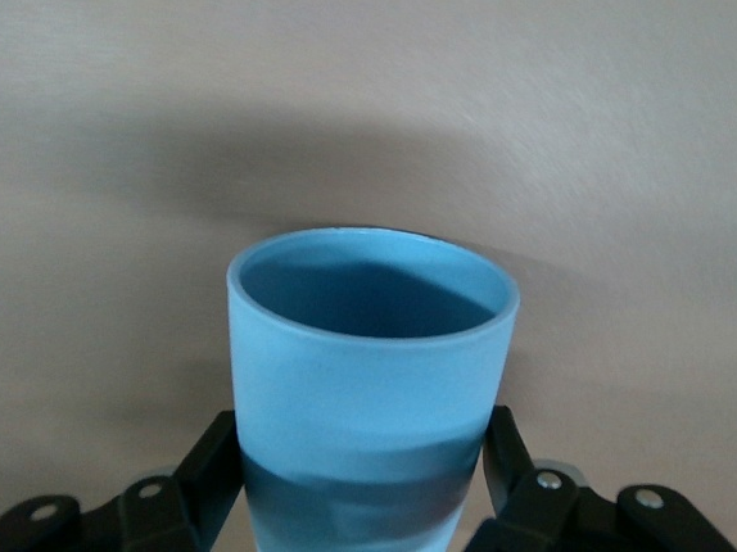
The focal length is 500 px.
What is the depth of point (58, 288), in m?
0.173
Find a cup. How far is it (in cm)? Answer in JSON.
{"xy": [347, 437], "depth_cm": 11.5}
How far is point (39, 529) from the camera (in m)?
0.097
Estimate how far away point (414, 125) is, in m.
0.160
